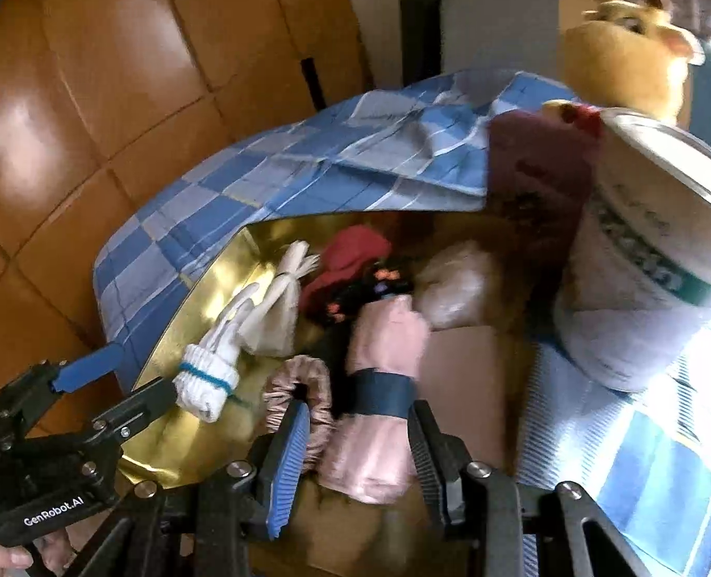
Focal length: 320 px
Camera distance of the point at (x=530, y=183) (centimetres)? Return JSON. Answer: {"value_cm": 22.5}
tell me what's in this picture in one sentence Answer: a black gripper reaches over a shiny gold tray holding rolled fabric, a scrunchie and other soft items, on a blue checked cloth with a big can and a plush toy nearby.
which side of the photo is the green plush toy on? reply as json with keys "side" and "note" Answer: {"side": "right", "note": "the plush toy is yellow-orange, not green"}
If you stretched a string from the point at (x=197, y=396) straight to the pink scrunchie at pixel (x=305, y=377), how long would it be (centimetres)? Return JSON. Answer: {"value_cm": 9.3}
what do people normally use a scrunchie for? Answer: tying back hair
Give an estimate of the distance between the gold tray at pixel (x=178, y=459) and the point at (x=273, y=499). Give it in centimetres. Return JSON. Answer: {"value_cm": 21.5}
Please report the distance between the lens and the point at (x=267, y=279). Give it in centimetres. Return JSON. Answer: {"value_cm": 34.5}
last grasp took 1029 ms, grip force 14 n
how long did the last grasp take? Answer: 1029 ms
